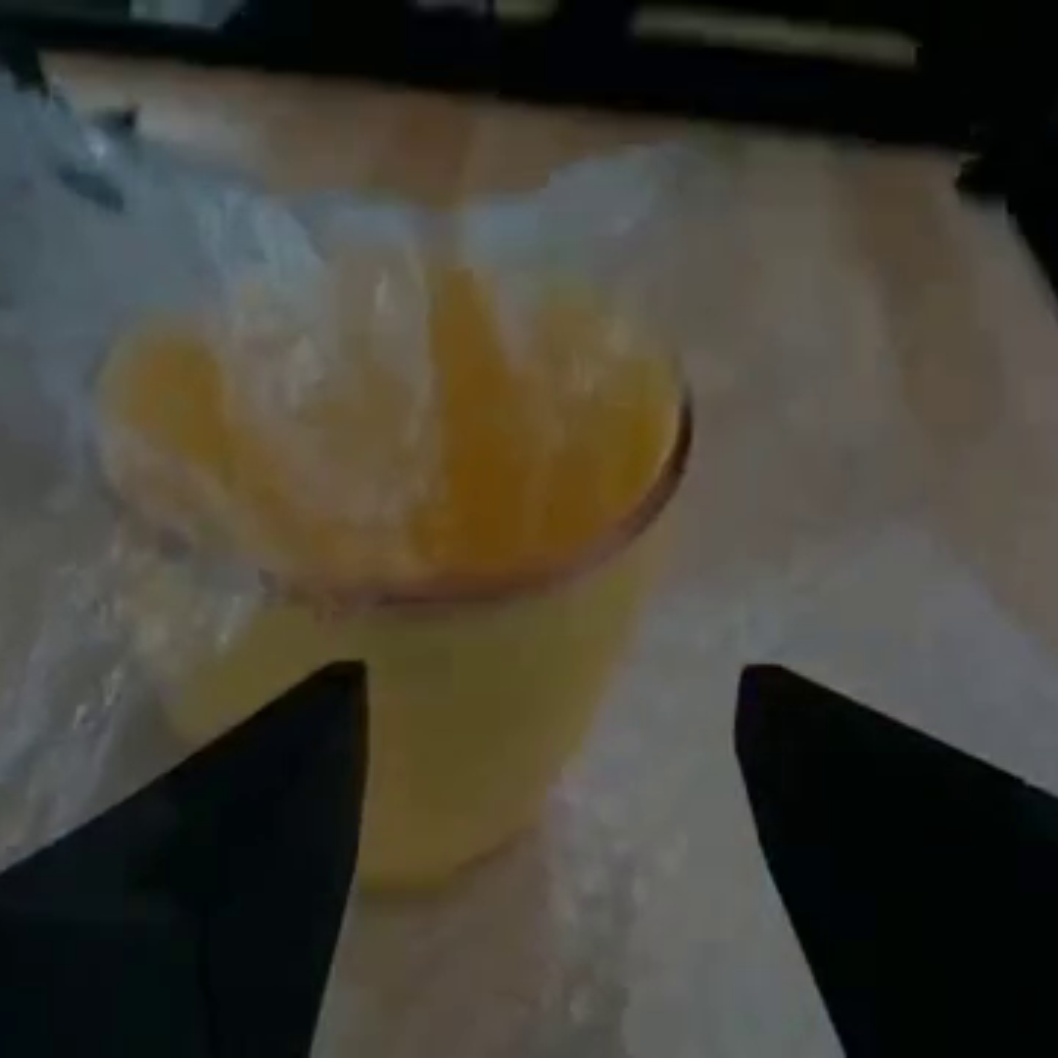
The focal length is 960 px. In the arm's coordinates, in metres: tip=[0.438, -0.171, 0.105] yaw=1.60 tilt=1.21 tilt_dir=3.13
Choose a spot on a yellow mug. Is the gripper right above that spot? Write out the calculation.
Yellow mug: pixel (409, 603)
Spot straight below the gripper: (457, 1045)
Gap right in the image ≈ -0.017 m
Gap up in the image ≈ 0.008 m
Image right, in the arm's axes = (cos(yaw), sin(yaw)) = (cos(1.60), sin(1.60)) = (-0.029, 1.000)
Image up, in the arm's axes = (-sin(yaw), cos(yaw)) = (-1.000, -0.029)
Move = gap right * image right + gap up * image up = -0.017 * (-0.029, 1.000) + 0.008 * (-1.000, -0.029) = (-0.008, -0.017) m
Target = tip + move = (0.438, -0.171) + (-0.008, -0.017) = (0.430, -0.188) m
Distance to move = sqrt((-0.008)^2 + (-0.017)^2) = 0.019 m
Lined up (within 0.02 m)? 0.019 < 0.02, so yes
